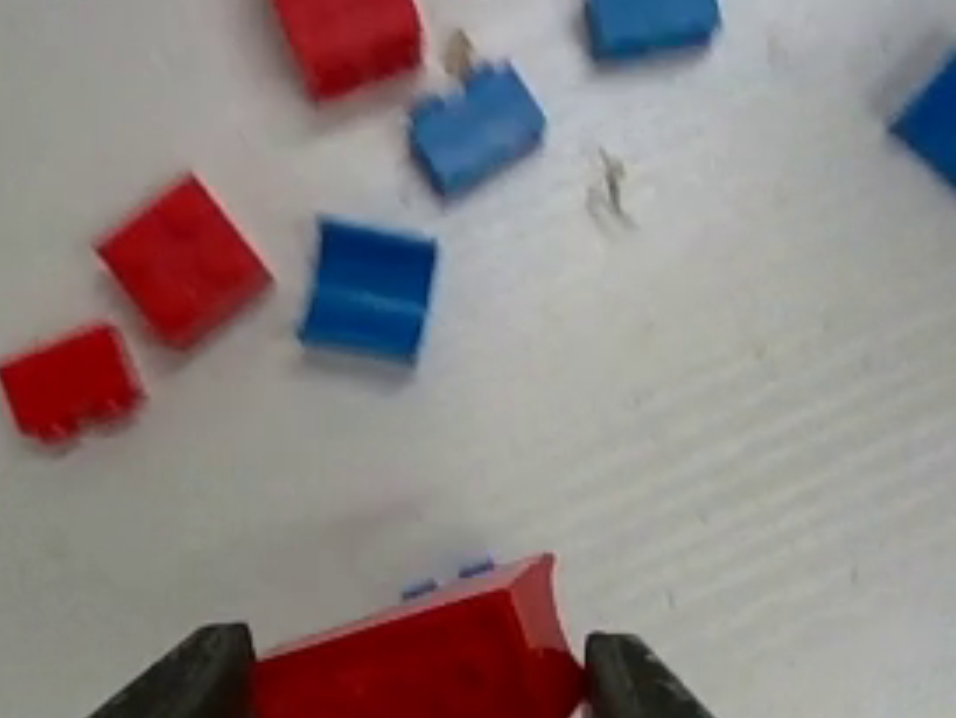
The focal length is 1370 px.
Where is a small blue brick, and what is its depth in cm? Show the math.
Position in the image: (467, 134)
Endpoints: (417, 162), (527, 94)
Size in pixels = sqrt((527 - 417)**2 + (162 - 94)**2) = 129 px
Real size ~ 1.7 cm
Distance from the camera = focal length * real size / size in pixels = 1370 * 1.7 / 129 = 18.1 cm
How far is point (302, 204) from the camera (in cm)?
18.0
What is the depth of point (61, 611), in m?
0.179
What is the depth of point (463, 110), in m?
0.175
